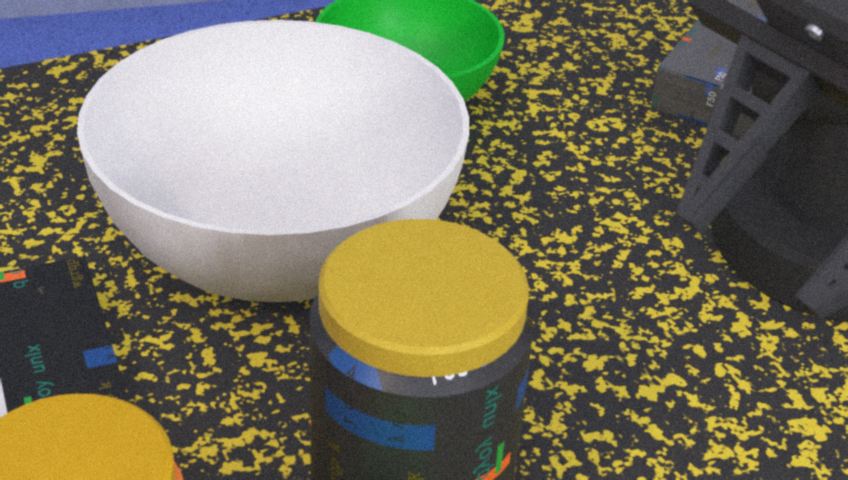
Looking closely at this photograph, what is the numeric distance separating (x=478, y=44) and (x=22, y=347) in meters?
0.36

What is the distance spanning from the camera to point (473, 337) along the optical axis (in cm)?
50.7

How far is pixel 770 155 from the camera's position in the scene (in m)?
0.76

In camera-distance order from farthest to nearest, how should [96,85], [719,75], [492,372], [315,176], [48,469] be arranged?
[719,75]
[315,176]
[96,85]
[492,372]
[48,469]

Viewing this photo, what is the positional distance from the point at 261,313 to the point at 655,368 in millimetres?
197

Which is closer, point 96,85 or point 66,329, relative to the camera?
point 66,329

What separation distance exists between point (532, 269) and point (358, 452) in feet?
0.71

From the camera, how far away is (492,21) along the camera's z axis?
0.84m

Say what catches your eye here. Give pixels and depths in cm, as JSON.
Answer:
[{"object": "bowl", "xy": [268, 149], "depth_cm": 77.2}]

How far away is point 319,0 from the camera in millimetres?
2785

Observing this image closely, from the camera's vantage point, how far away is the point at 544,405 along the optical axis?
0.65 m

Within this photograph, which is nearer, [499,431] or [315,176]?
[499,431]

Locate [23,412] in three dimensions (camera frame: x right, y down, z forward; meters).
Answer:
(-0.136, 0.059, 0.467)

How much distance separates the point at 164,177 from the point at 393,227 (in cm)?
22.4

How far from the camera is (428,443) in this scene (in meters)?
0.53

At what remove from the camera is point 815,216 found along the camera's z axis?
70.5cm

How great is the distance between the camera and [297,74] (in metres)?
0.77

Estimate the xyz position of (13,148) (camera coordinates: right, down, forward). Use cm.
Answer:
(-23.7, -5.3, 79.2)
